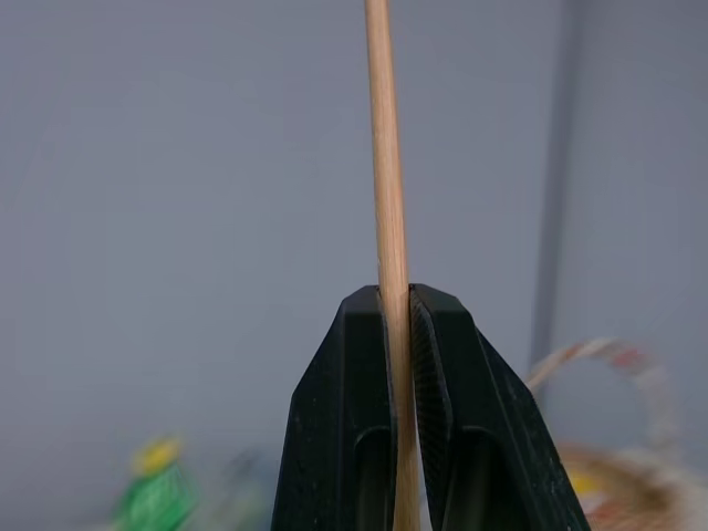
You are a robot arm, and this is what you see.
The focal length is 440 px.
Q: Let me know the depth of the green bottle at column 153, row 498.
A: 0.377 m.
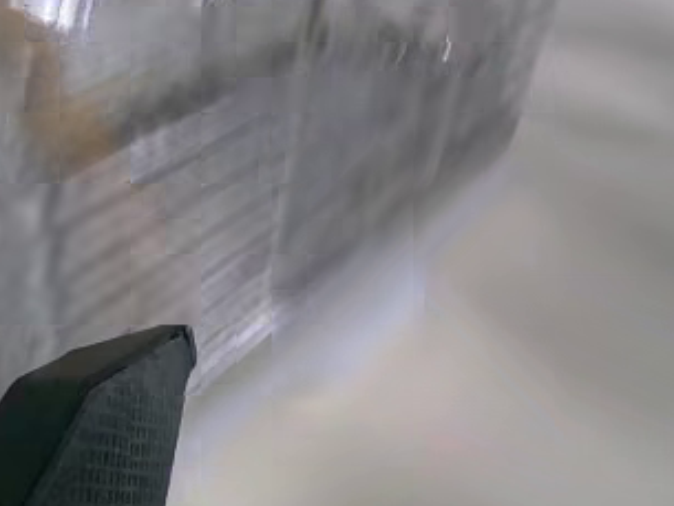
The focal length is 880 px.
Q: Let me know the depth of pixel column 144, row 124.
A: 0.149 m.
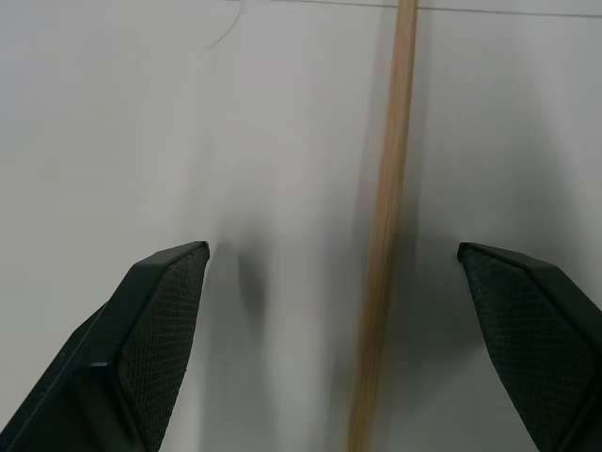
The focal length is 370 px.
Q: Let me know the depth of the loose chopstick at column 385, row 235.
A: 0.101 m.
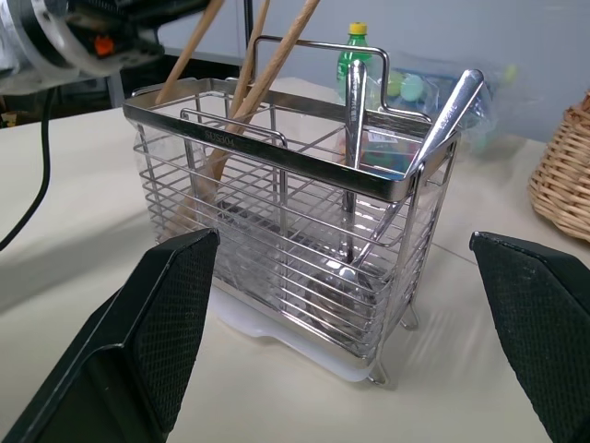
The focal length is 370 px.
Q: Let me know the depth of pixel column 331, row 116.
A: 0.235 m.
